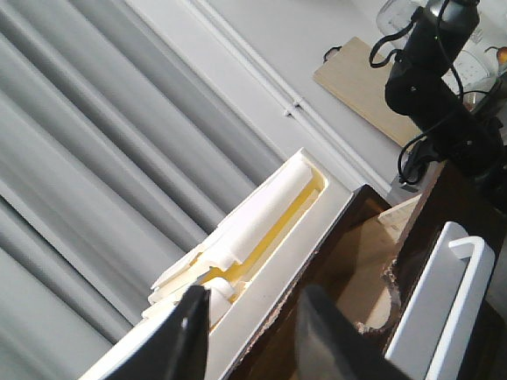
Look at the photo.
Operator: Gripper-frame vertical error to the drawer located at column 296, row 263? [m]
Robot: It's 0.124 m down in the gripper's frame.
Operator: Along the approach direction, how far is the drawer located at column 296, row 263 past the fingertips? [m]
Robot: Looks like 0.242 m.
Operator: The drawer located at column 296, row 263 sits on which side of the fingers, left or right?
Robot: That's right.
